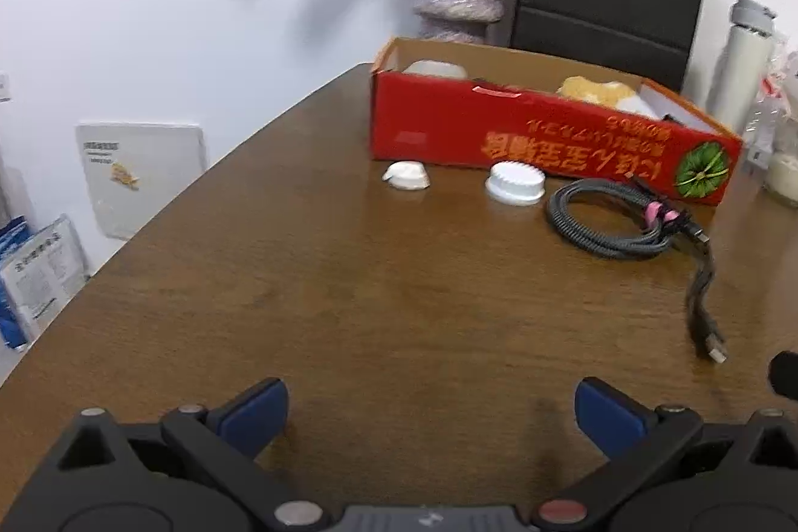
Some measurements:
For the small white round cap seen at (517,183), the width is 1.6 inches.
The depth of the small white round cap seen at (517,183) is 11.9 inches.
